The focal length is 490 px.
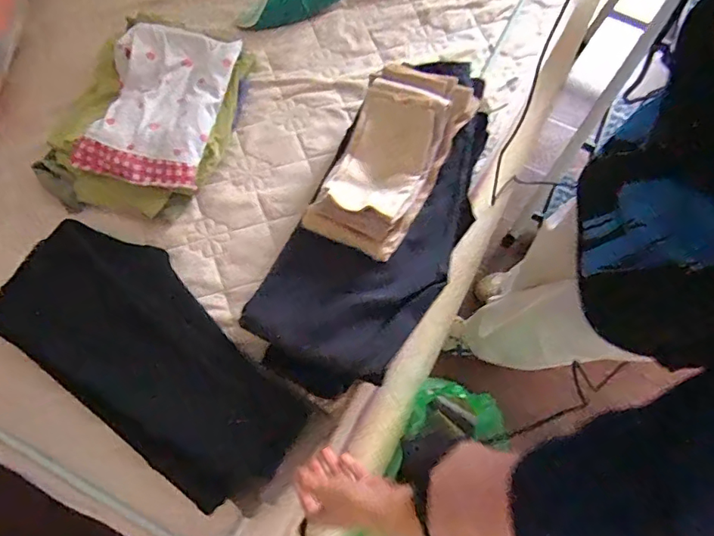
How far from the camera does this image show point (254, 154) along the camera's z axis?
0.777 meters

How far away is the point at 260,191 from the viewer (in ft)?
2.473

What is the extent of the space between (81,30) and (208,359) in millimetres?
662

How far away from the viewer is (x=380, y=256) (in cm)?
64.0

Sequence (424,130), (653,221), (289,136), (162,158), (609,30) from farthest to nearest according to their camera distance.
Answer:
(609,30) → (289,136) → (162,158) → (424,130) → (653,221)

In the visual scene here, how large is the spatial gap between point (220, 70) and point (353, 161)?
280mm

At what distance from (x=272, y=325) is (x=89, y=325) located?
263 millimetres

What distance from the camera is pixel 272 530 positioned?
2.184 ft

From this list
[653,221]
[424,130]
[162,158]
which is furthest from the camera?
[162,158]

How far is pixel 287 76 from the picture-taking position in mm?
815

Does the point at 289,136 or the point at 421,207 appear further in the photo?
the point at 289,136

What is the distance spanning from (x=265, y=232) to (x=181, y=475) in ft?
1.137

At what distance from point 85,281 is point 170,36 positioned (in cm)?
39.6

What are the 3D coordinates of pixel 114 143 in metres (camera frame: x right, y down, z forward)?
(-0.349, -0.179, 0.710)

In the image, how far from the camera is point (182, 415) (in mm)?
658

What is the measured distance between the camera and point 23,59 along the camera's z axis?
0.807 metres

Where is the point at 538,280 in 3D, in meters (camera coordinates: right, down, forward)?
(0.369, 0.025, 1.004)

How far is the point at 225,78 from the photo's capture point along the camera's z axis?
0.741 metres

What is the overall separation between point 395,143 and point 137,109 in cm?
39.5

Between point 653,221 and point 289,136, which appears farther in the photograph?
point 289,136

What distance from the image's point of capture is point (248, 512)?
62.3 cm

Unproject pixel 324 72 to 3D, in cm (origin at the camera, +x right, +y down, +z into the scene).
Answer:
(-5.3, -32.5, 82.0)

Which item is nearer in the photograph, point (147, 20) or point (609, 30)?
point (147, 20)
